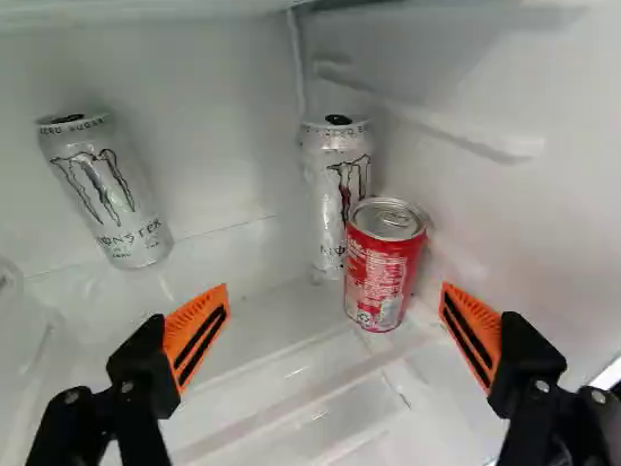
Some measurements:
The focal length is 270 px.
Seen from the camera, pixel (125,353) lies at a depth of 11.3 cm.
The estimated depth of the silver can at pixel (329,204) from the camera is 22.2 cm.
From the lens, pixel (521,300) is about 15.3 cm away.
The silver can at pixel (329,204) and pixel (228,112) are 18.3 cm apart.
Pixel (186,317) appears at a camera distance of 14.5 cm.
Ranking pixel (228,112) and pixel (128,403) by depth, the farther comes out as pixel (228,112).
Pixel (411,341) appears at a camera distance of 21.6 cm.
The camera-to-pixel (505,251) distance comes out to 15.4 cm.
